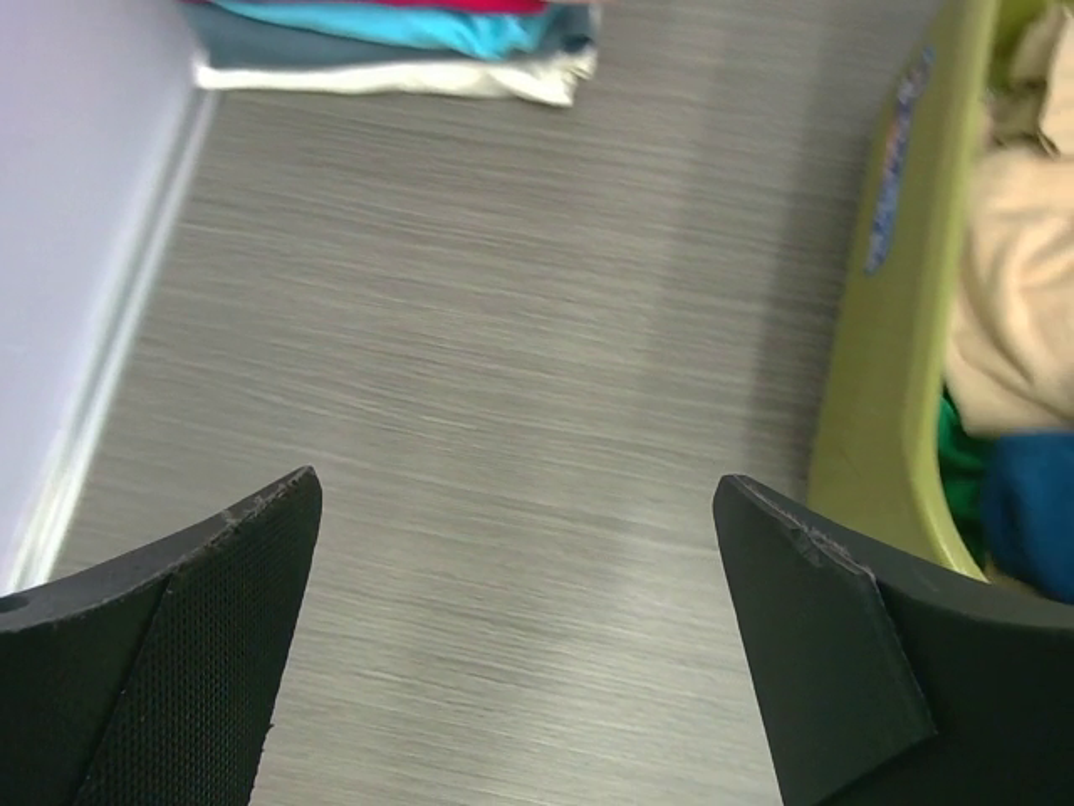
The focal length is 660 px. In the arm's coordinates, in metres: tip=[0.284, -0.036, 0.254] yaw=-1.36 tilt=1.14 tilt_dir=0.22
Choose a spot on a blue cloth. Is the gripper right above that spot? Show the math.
Blue cloth: at (1027, 494)
Where the gripper would land: (540, 544)
Error right in the picture ~ 0.220 m
Error up in the picture ~ 0.014 m
Picture right, in the arm's axes = (cos(yaw), sin(yaw)) = (cos(-1.36), sin(-1.36)) = (0.209, -0.978)
Picture up, in the arm's axes = (-sin(yaw), cos(yaw)) = (0.978, 0.209)
Move = error right * picture right + error up * picture up = 0.220 * (0.209, -0.978) + 0.014 * (0.978, 0.209) = (0.060, -0.212) m
Target = tip + move = (0.284, -0.036) + (0.060, -0.212) = (0.344, -0.248) m
Length of the move = sqrt(0.060**2 + (-0.212)**2) = 0.220 m
Lined up (within 0.02 m)? 0.220 >= 0.02, so no
